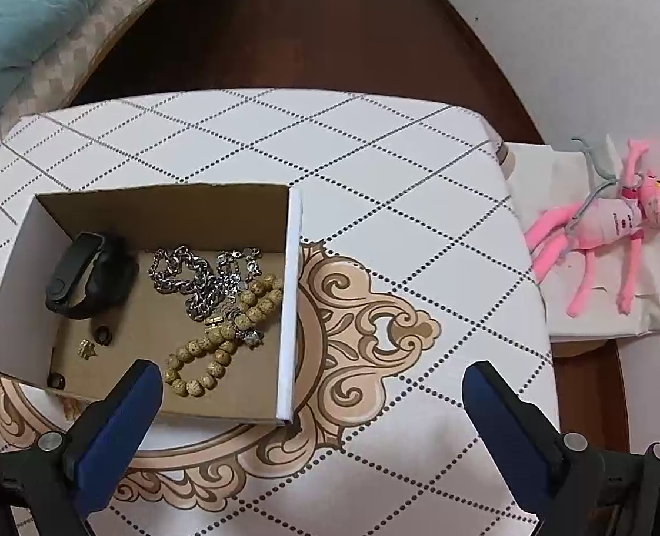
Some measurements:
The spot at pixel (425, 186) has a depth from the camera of 29.0 centimetres.
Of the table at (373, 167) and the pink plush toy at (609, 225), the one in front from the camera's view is the table.
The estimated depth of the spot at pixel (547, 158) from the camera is 64.4 centimetres.
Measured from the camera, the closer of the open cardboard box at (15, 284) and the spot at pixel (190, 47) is the open cardboard box at (15, 284).
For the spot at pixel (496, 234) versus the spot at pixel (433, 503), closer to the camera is the spot at pixel (433, 503).
